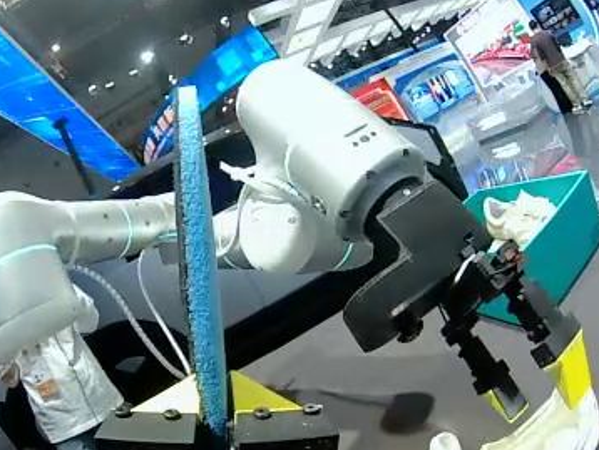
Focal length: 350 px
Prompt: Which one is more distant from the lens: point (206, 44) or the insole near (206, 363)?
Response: Point (206, 44)

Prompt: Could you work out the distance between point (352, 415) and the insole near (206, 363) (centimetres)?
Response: 53.9 cm

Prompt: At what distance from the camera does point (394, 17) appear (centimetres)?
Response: 753.8 cm

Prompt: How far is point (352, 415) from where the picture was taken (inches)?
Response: 21.0 in

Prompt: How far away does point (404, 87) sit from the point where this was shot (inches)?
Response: 294.4 in

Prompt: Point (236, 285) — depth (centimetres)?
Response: 261.6 cm

